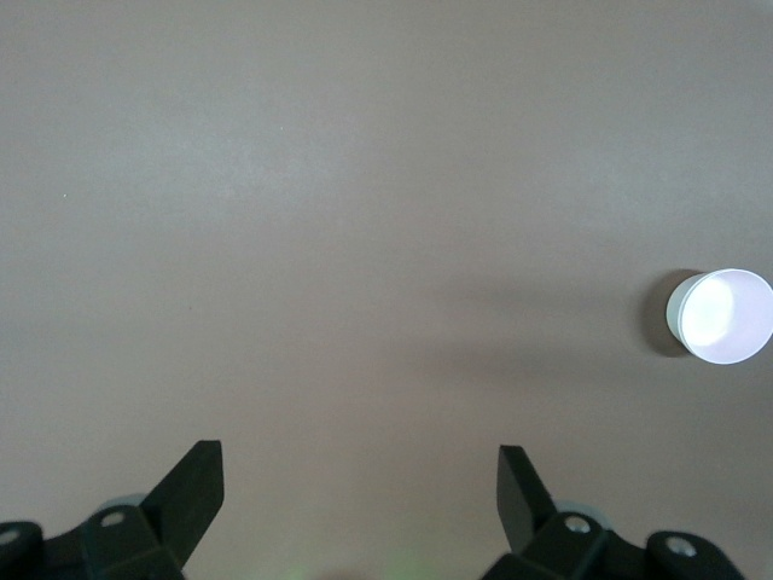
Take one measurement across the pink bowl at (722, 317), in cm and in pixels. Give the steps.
Physical size ≈ 11.6 cm
Edges: (719, 270), (719, 364)
Size in pixels = 364 - 270 = 94 px
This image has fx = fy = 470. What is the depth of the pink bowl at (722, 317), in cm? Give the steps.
Depth = focal length * physical size / size in pixels = 470 * 11.6 / 94 = 58.0 cm
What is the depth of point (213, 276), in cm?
60.6
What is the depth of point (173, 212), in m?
0.59
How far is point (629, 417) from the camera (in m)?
0.63
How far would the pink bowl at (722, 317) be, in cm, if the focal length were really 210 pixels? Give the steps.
Depth = focal length * physical size / size in pixels = 210 * 11.6 / 94 = 25.9 cm
